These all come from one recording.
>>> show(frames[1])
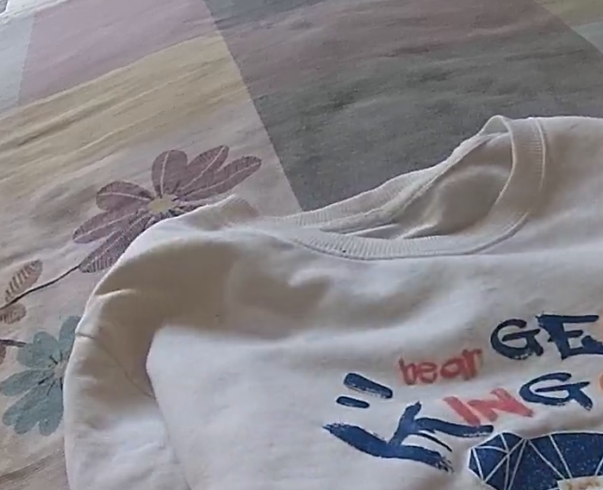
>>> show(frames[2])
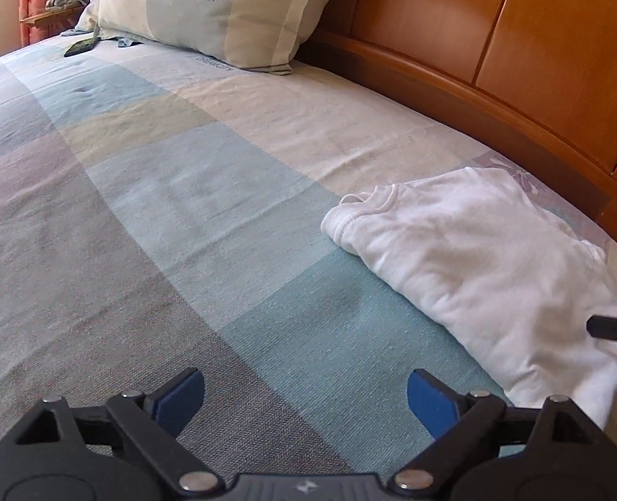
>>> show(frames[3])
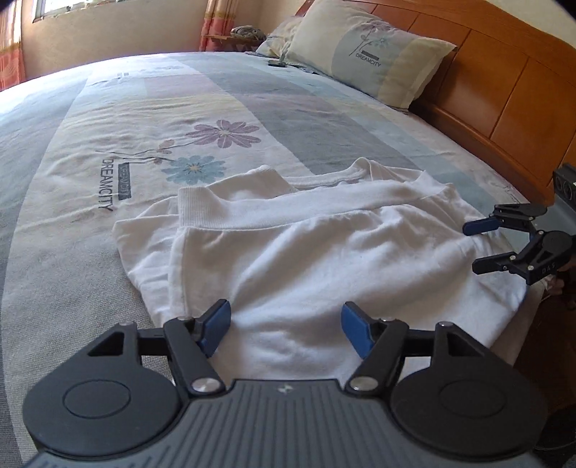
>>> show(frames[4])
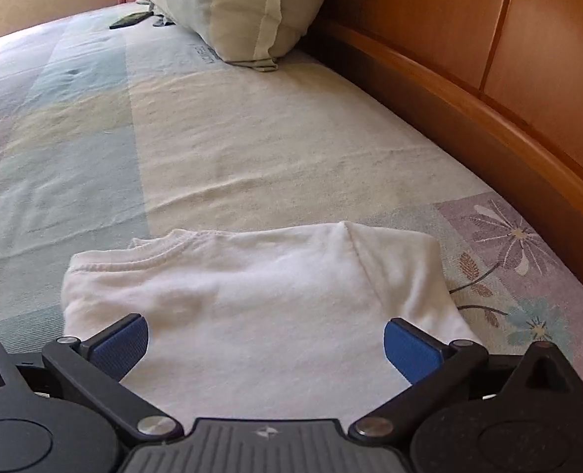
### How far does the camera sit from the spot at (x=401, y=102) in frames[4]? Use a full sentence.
In camera coordinates, the spot at (x=401, y=102) in frames[4] has a depth of 449 mm.

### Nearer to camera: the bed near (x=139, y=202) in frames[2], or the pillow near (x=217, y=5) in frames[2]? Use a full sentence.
Out of the bed near (x=139, y=202) in frames[2] and the pillow near (x=217, y=5) in frames[2], closest to the camera is the bed.

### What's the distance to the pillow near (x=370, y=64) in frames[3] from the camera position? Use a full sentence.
Seen from the camera, the pillow near (x=370, y=64) in frames[3] lies at a depth of 753 mm.

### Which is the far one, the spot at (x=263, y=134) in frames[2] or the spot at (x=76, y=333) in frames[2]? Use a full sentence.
Comparing how far the spot at (x=263, y=134) in frames[2] and the spot at (x=76, y=333) in frames[2] are from the camera, the farther is the spot at (x=263, y=134) in frames[2].

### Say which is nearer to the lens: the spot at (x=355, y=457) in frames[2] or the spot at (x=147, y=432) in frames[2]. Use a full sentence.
Of the spot at (x=355, y=457) in frames[2] and the spot at (x=147, y=432) in frames[2], nearest the camera position is the spot at (x=147, y=432) in frames[2].

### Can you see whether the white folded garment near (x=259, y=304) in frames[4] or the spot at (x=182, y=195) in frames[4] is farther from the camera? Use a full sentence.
Looking at the white folded garment near (x=259, y=304) in frames[4] and the spot at (x=182, y=195) in frames[4], the one further back is the spot at (x=182, y=195) in frames[4].

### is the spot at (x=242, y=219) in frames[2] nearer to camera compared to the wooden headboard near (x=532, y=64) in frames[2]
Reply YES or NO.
YES

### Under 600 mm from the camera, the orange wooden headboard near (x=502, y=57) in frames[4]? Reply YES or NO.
YES

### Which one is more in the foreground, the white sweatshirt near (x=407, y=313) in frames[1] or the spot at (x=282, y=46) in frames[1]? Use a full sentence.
Of the two, the white sweatshirt near (x=407, y=313) in frames[1] and the spot at (x=282, y=46) in frames[1], the one nearest the camera is the white sweatshirt near (x=407, y=313) in frames[1].

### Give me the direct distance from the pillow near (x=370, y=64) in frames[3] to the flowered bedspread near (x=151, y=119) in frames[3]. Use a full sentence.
The direct distance between the pillow near (x=370, y=64) in frames[3] and the flowered bedspread near (x=151, y=119) in frames[3] works out to 771 mm.

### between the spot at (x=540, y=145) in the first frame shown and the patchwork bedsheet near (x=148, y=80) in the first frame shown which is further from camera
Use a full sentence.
Between the spot at (x=540, y=145) in the first frame shown and the patchwork bedsheet near (x=148, y=80) in the first frame shown, the more distant from the lens is the patchwork bedsheet near (x=148, y=80) in the first frame shown.

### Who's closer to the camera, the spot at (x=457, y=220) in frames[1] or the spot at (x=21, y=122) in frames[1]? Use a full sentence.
Of the spot at (x=457, y=220) in frames[1] and the spot at (x=21, y=122) in frames[1], the lower depth value goes to the spot at (x=457, y=220) in frames[1].

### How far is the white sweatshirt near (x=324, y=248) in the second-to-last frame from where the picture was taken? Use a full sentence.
Along the camera's viewing axis, the white sweatshirt near (x=324, y=248) in the second-to-last frame is 216 mm out.

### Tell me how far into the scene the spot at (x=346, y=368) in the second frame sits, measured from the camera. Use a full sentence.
Seen from the camera, the spot at (x=346, y=368) in the second frame lies at a depth of 210 mm.

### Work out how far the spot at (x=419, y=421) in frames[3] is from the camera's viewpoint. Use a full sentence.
The picture puts the spot at (x=419, y=421) in frames[3] at a depth of 43 mm.

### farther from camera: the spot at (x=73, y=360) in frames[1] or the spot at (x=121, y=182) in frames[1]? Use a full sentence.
Of the spot at (x=73, y=360) in frames[1] and the spot at (x=121, y=182) in frames[1], the camera is farther from the spot at (x=121, y=182) in frames[1].

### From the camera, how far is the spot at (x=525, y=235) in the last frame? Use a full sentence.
The spot at (x=525, y=235) in the last frame sits 295 mm from the camera.

